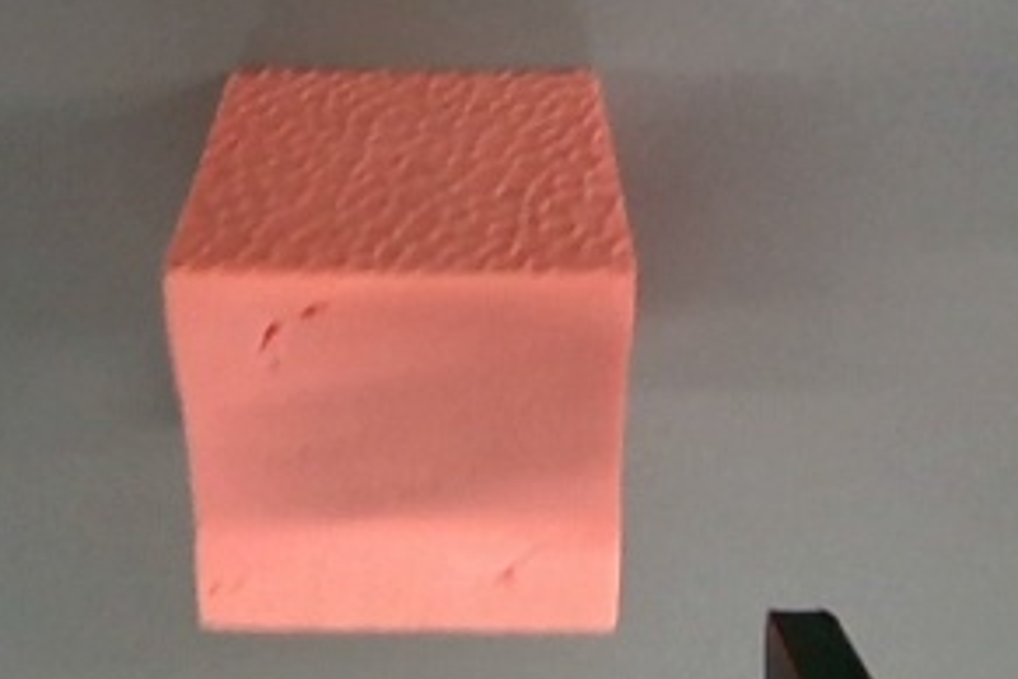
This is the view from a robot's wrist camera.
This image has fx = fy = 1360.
> Measure the width of the orange block at (407, 390) from the image.
6.2cm
